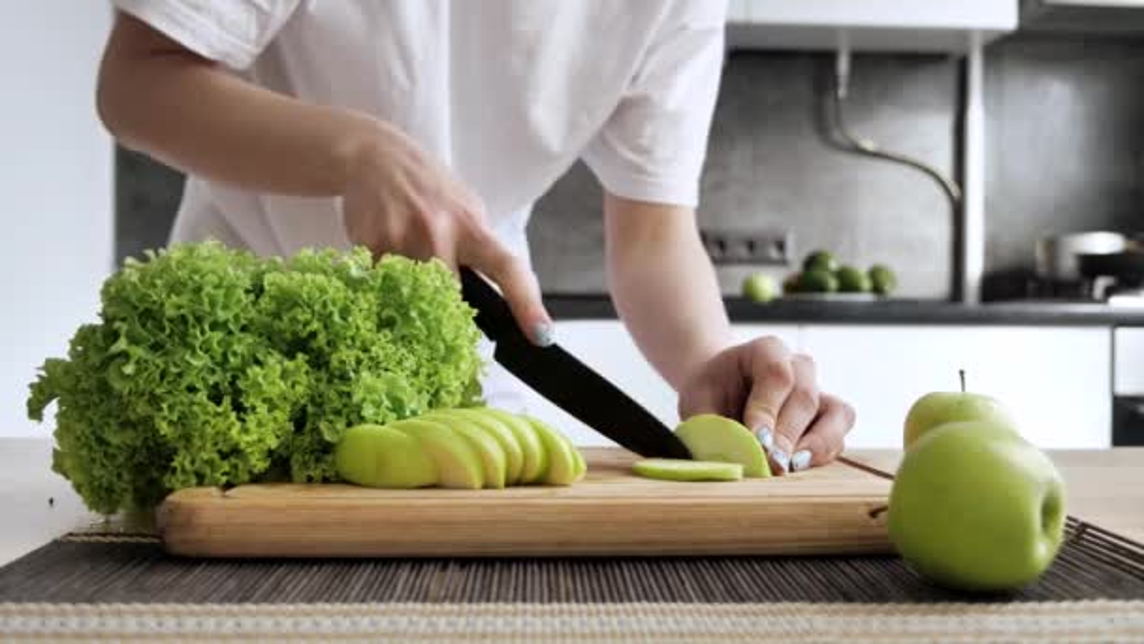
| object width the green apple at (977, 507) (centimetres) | 8.0 |
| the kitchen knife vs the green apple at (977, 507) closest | green apple |
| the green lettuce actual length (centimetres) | 23.5 |
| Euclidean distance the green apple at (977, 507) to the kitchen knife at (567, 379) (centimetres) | 36.1 |
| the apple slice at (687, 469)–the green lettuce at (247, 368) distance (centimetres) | 24.2 |
